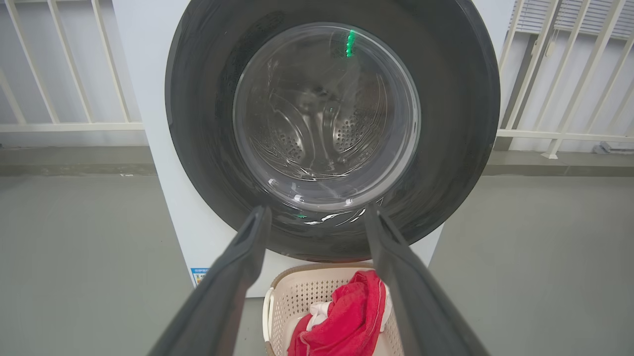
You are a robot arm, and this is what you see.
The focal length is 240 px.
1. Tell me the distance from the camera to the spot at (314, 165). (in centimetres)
Depth: 50.9 centimetres.
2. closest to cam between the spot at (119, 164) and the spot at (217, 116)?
The spot at (217, 116), it seems.
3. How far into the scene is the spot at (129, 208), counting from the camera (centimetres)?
Looks like 87.6 centimetres.
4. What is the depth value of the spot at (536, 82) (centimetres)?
Its depth is about 126.8 centimetres.
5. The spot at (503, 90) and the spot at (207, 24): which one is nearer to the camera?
Closer: the spot at (207, 24)
